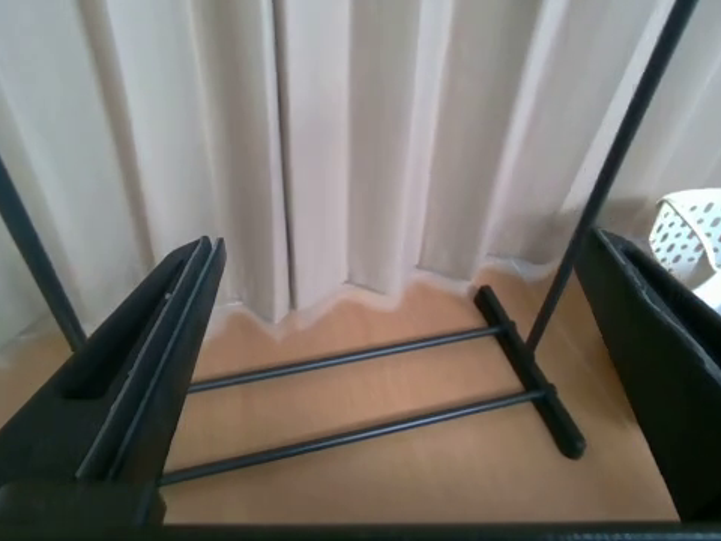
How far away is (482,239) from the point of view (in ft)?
3.558

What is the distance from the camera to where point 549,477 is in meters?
0.853

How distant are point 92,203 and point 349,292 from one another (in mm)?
562

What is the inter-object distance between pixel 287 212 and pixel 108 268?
1.127 feet

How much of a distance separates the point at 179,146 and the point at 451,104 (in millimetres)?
478

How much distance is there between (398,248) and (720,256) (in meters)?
0.693

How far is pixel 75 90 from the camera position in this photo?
2.198 feet

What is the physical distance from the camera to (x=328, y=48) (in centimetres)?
73.6

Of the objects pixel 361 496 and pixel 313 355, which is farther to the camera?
pixel 313 355

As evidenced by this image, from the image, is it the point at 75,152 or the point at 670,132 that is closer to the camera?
the point at 75,152

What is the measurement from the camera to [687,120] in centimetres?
103.7

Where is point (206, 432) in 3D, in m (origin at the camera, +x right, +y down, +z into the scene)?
(-0.280, 0.294, 0.889)

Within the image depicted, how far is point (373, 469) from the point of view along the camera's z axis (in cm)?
85.2

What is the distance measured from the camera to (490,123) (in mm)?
890

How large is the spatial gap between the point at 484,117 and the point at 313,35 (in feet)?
1.160

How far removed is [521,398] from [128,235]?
0.789m

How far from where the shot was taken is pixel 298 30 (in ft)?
2.219

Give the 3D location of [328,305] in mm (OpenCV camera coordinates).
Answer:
(-74, 80, 1121)

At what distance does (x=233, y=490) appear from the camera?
2.672ft

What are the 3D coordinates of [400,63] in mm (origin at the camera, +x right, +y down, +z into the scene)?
(62, -322, 761)

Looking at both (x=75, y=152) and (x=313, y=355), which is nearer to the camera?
(x=75, y=152)
